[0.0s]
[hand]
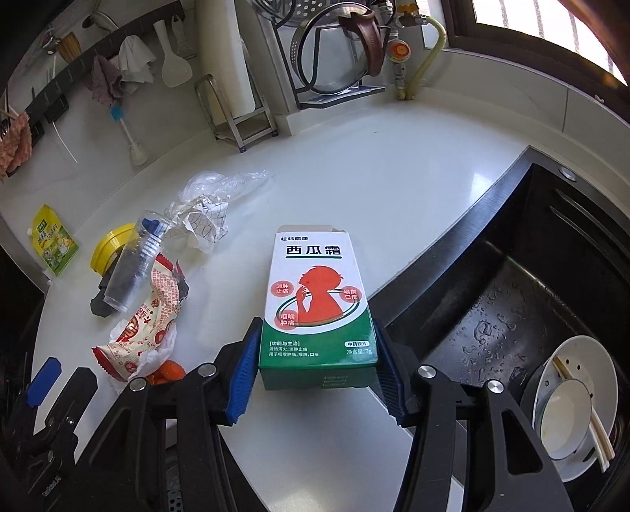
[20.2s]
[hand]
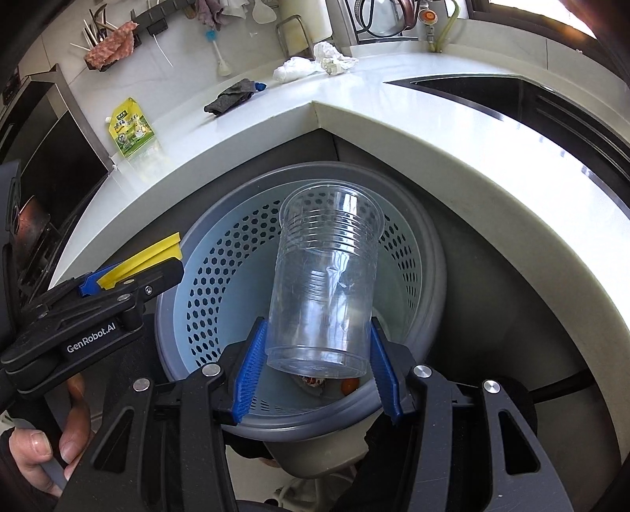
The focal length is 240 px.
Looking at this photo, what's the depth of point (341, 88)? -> 0.233 meters
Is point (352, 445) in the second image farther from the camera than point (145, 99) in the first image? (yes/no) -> no
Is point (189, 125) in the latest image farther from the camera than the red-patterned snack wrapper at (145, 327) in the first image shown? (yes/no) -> yes
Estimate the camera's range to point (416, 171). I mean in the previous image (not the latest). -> 0.239 meters
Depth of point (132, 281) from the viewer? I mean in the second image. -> 0.104 meters
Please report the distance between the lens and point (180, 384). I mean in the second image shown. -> 0.069 meters
